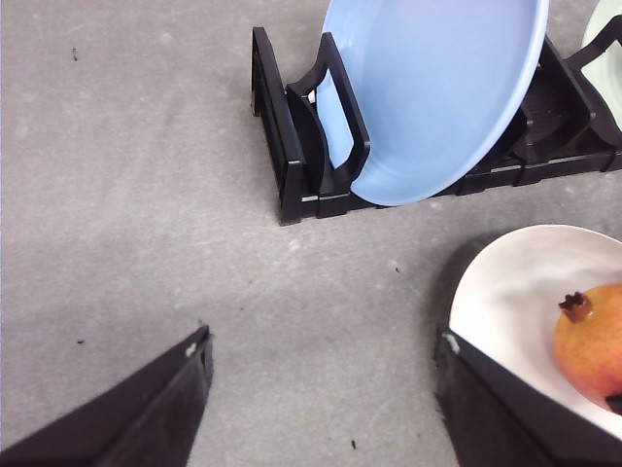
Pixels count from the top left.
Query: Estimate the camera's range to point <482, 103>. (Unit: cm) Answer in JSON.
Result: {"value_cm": 24.9}
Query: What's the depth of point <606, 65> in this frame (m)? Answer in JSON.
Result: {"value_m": 0.409}
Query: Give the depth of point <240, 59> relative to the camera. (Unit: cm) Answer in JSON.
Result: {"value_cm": 41.4}
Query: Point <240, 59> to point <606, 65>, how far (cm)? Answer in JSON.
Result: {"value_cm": 33.9}
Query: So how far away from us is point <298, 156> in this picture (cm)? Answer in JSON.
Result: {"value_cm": 27.7}
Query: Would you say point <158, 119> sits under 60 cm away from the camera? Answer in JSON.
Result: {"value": true}
